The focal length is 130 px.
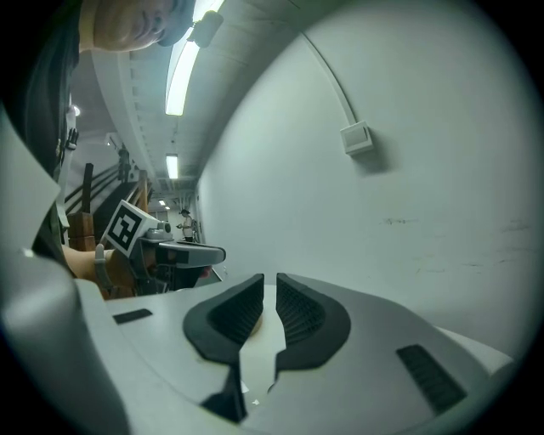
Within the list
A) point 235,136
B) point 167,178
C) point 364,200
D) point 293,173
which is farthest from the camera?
point 167,178

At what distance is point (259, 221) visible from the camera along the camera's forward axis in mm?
859

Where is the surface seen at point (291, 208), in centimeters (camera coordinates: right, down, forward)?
(9.4, -3.0, 62.9)

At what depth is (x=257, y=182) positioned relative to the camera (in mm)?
837

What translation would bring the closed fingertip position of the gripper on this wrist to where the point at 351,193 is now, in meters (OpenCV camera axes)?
(0.281, -0.127, 0.293)

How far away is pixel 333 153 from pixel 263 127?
550 mm

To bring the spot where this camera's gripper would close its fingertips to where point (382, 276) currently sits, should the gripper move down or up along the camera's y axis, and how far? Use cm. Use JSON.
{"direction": "down", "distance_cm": 15.4}

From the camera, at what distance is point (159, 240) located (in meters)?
0.163

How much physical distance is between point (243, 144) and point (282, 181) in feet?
1.924

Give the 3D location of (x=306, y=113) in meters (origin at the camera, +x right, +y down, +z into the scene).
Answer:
(0.157, -0.466, 0.491)

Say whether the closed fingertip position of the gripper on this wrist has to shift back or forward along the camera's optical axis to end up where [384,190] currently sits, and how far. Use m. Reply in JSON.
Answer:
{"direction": "forward", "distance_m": 0.209}

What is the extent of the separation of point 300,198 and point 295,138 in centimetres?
29.6

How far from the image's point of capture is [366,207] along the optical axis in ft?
1.193

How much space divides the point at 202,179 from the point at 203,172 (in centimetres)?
16.0

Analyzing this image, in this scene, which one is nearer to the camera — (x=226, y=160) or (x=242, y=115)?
(x=242, y=115)

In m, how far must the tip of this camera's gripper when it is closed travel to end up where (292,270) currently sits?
0.610

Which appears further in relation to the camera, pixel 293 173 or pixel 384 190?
pixel 293 173

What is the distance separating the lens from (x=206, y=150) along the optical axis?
211.4 cm

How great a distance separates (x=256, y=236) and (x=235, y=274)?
0.728 m

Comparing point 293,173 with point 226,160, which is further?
point 226,160

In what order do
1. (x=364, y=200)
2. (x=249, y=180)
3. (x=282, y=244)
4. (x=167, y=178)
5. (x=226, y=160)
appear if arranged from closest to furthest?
(x=364, y=200)
(x=282, y=244)
(x=249, y=180)
(x=226, y=160)
(x=167, y=178)

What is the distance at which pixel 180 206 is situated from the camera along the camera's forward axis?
3508 mm

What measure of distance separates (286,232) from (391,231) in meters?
0.459

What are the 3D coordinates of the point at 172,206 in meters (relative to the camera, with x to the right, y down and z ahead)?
(-3.185, -0.274, 3.529)

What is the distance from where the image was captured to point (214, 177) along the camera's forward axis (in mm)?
1655

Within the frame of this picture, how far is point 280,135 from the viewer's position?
2.096 feet

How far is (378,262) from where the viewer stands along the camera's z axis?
337mm
